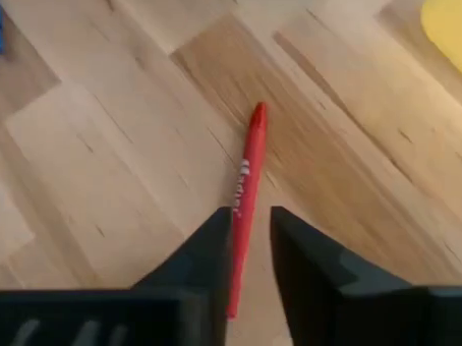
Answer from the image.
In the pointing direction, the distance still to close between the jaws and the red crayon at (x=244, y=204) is 2 centimeters.
